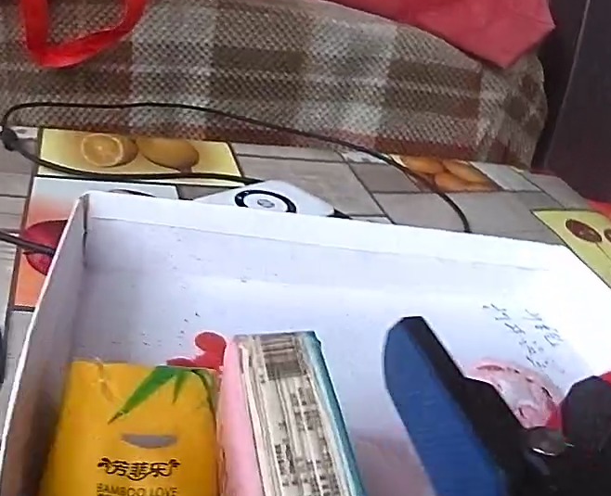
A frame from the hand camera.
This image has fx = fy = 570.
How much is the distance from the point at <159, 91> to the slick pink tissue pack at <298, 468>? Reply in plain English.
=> As the crow flies, the point at <159, 91> to the slick pink tissue pack at <298, 468> is 487 mm.
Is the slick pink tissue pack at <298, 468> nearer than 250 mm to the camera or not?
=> Yes.
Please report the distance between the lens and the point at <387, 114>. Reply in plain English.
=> The point at <387, 114> lies at roughly 617 mm from the camera.
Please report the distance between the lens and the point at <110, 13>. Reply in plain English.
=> The camera's distance to the point at <110, 13> comes out to 475 mm.
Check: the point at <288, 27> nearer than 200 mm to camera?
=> No.
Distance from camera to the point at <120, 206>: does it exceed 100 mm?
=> Yes.
